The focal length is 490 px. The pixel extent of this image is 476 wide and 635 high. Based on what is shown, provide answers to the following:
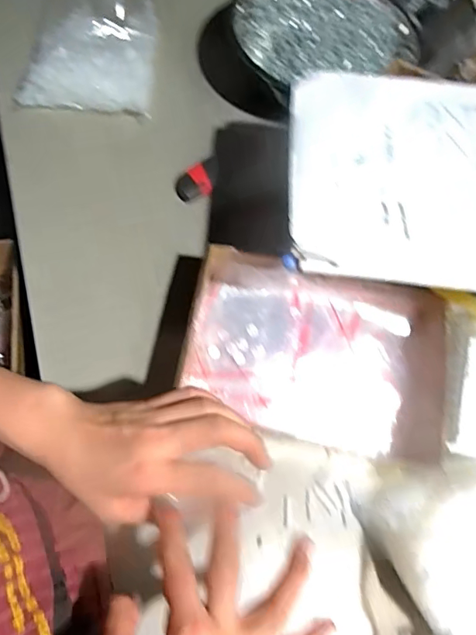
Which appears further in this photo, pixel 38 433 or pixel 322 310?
pixel 322 310

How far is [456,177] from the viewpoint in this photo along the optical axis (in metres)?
0.481

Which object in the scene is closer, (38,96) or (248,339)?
(248,339)

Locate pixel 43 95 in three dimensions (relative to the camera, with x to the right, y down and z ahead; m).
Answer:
(-0.264, -0.297, 0.604)

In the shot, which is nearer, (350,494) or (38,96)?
(350,494)

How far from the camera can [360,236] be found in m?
0.438

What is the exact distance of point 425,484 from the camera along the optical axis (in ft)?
1.634

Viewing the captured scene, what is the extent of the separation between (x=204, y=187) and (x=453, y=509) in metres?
0.424

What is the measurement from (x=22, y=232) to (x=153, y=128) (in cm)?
22.1

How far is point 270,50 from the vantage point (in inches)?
26.70

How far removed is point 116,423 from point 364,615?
0.315m

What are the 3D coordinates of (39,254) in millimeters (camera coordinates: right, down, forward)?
(-255, -82, 575)

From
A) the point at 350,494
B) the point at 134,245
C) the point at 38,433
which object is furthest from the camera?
the point at 134,245

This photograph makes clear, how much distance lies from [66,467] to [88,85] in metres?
0.491

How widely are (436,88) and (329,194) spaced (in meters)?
0.163

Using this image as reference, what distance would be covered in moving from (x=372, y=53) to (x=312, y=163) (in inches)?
12.92

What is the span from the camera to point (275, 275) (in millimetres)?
540

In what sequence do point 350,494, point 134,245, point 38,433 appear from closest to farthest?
point 38,433
point 350,494
point 134,245

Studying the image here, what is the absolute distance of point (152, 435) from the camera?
1.121 feet

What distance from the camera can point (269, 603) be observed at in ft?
1.096

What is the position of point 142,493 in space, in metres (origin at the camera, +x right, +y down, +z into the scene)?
(-0.072, 0.122, 0.341)

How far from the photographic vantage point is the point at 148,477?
0.335m

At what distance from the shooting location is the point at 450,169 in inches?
19.02
